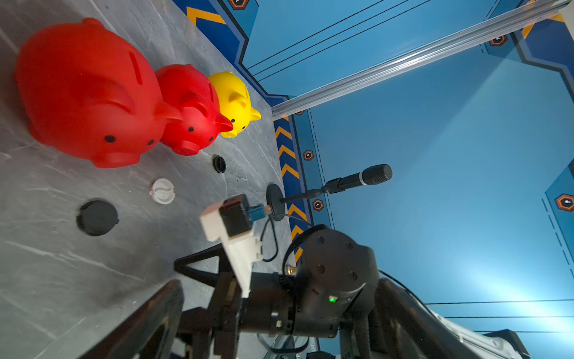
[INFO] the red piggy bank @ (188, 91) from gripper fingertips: 0.252 metres.
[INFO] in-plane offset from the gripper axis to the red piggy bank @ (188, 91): Left by 0.118 metres; up by 0.062 metres.
